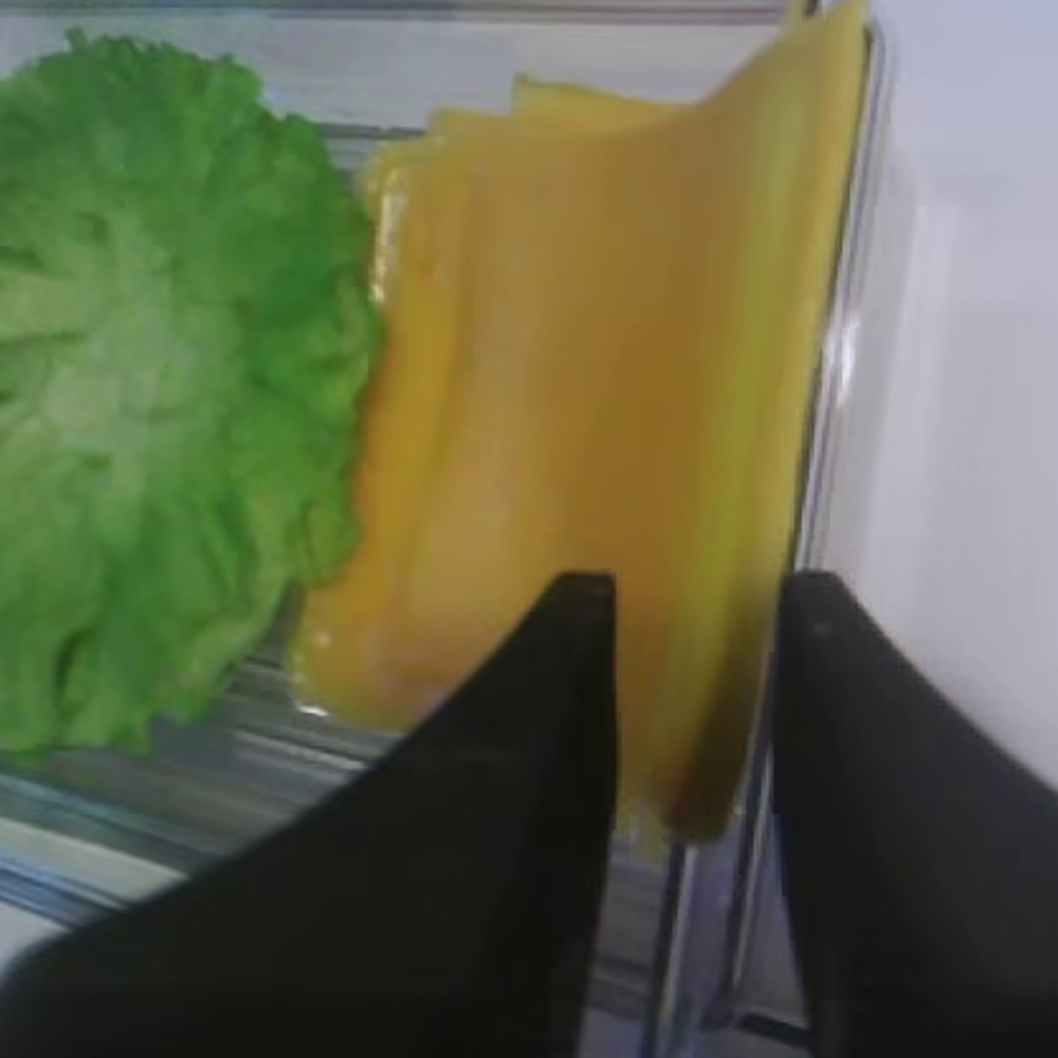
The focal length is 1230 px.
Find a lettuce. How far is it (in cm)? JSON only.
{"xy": [110, 371], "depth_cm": 21.4}
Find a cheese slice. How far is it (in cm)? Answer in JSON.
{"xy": [617, 397], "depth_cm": 16.5}
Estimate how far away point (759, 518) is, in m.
0.126
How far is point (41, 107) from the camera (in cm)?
22.4
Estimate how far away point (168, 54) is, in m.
0.213
